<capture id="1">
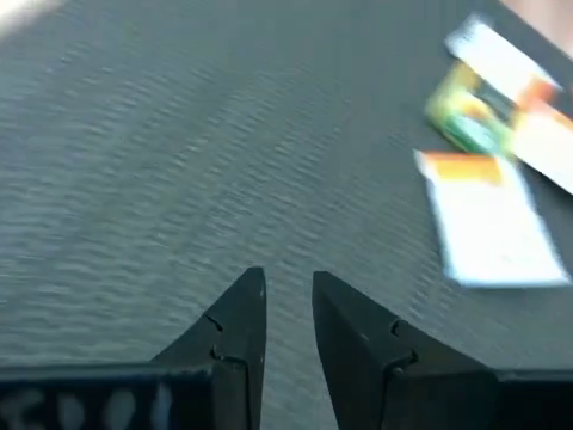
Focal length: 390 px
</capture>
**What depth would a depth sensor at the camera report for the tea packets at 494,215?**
around 24.1 centimeters

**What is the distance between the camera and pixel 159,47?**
around 19.9 centimeters

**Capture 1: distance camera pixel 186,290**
around 15.8 centimeters

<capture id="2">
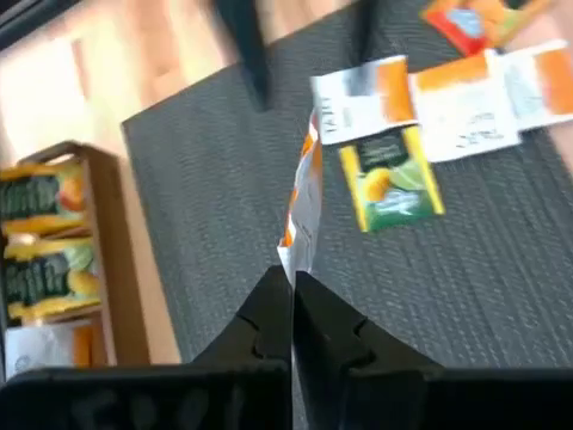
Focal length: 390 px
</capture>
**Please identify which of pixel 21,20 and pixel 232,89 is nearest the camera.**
pixel 232,89

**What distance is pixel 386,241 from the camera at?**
around 32.9 centimeters

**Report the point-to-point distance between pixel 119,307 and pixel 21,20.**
around 39.5 centimeters

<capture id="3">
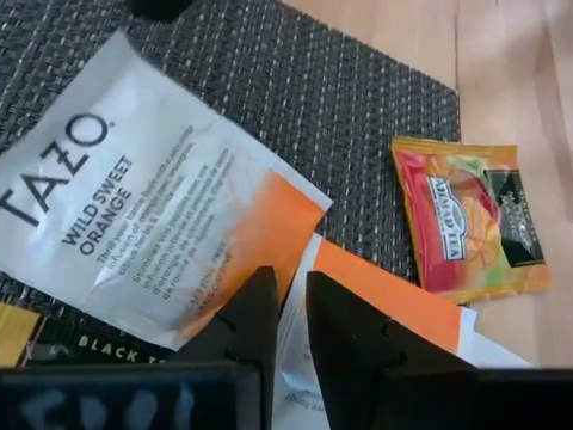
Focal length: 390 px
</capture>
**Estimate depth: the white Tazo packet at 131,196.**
around 10.0 centimeters

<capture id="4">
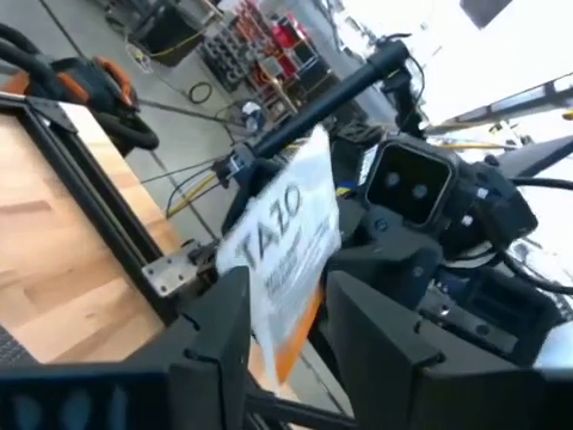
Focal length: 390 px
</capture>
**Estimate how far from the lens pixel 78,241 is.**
around 47.7 centimeters

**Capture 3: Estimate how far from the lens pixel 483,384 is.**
around 3.8 centimeters

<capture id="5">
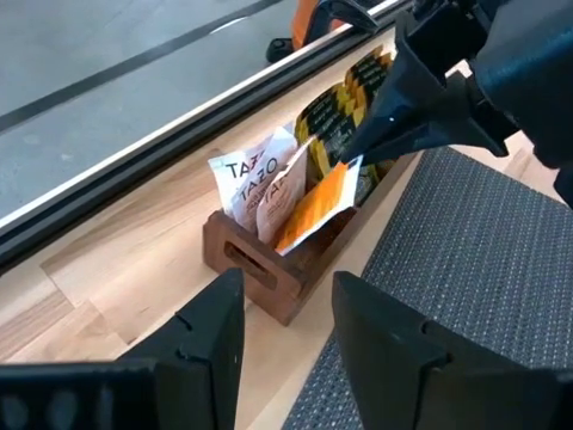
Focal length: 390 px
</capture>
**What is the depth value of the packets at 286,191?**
around 24.4 centimeters

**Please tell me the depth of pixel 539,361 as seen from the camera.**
around 29.2 centimeters

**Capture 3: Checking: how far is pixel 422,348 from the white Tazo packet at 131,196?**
around 7.8 centimeters

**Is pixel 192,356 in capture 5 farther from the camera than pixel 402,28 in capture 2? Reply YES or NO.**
NO

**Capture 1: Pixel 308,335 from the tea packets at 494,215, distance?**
around 14.5 centimeters

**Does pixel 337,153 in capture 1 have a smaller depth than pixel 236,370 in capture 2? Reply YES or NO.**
NO

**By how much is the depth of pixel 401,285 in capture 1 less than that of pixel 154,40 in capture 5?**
167.1 centimeters

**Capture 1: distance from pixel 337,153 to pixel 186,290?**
around 11.3 centimeters

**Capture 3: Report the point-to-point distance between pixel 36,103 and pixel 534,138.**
around 21.8 centimeters

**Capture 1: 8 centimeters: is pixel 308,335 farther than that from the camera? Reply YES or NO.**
YES

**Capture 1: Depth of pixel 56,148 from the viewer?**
around 15.8 centimeters

